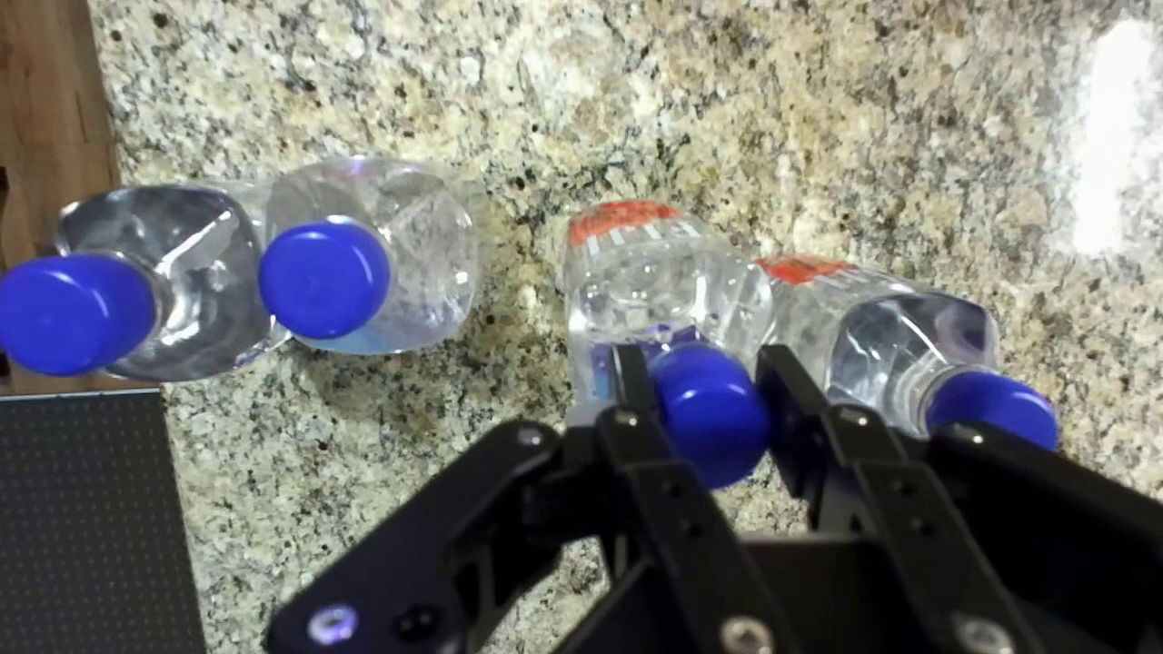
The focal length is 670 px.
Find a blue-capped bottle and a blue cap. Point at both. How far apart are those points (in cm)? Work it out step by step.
Blue-capped bottle: pixel (369, 275), depth ≈ 16.3 cm
Blue cap: pixel (78, 310), depth ≈ 16.3 cm
Offset in the image plane ≈ 7.2 cm
Depth offset = 16.3 - 16.3 = 0.0 cm
Distance = √(offset in the image plane² + depth offset²) = √(7.2² + 0.0²) = 7.2 cm
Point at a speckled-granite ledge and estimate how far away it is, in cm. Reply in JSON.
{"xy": [922, 137], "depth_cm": 35.1}
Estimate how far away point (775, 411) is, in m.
0.158
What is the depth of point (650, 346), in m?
0.176
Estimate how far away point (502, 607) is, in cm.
11.2
